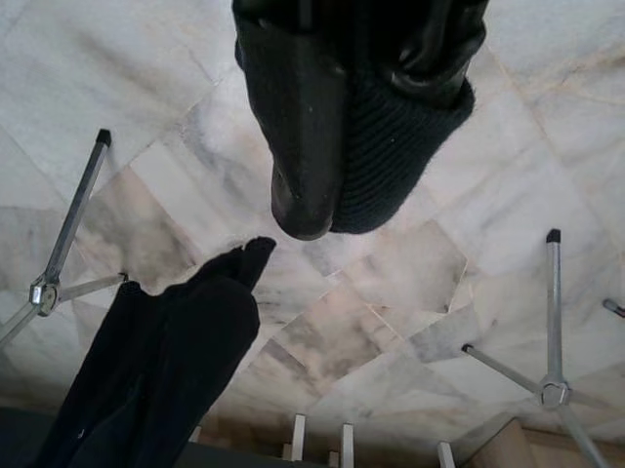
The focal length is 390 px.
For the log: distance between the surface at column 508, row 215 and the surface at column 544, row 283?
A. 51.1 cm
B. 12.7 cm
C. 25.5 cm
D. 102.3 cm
C

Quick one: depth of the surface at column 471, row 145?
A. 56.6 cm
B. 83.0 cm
B

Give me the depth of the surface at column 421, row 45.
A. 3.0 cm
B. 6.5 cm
B

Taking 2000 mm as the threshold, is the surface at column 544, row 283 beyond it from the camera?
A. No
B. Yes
A

